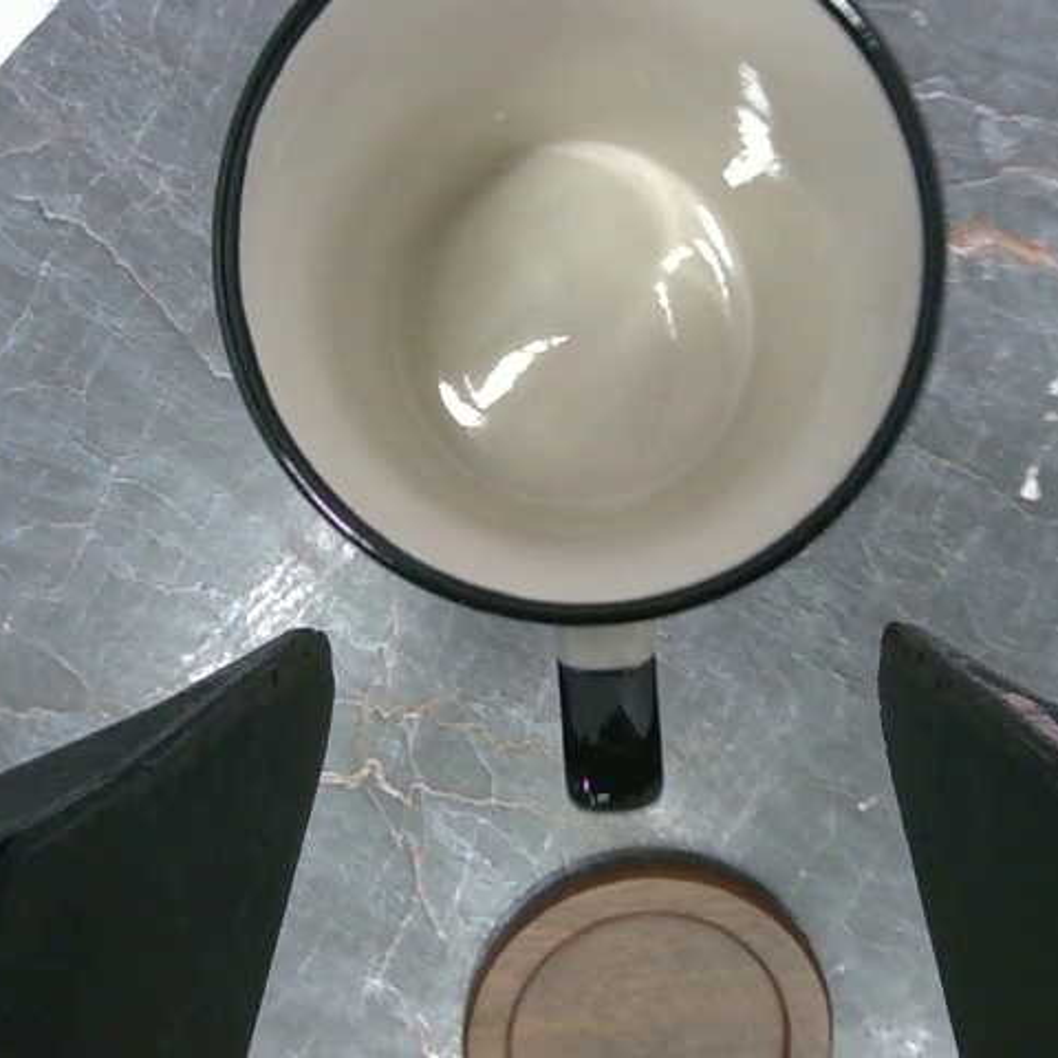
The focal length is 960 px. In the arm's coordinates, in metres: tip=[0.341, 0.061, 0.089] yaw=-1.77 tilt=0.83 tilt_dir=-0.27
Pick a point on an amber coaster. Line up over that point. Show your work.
Amber coaster: at (653, 959)
Where the gripper would land: (600, 650)
Offset right in the picture ≈ 0.017 m
Offset up in the picture ≈ -0.088 m
Picture right, in the arm's axes = (cos(yaw), sin(yaw)) = (cos(-1.77), sin(-1.77)) = (-0.198, -0.980)
Picture up, in the arm's axes = (-sin(yaw), cos(yaw)) = (0.980, -0.198)
Move = offset right × picture right + offset up × picture up = 0.017 × (-0.198, -0.980) + (-0.088) × (0.980, -0.198) = (-0.090, 0.001) m
Goal = tip + move = (0.341, 0.061) + (-0.090, 0.001) = (0.251, 0.062) m
Distance to move = √((-0.090)² + 0.001²) = 0.090 m
Already lined up (within 0.02 m)? 0.090 ≥ 0.02, so no
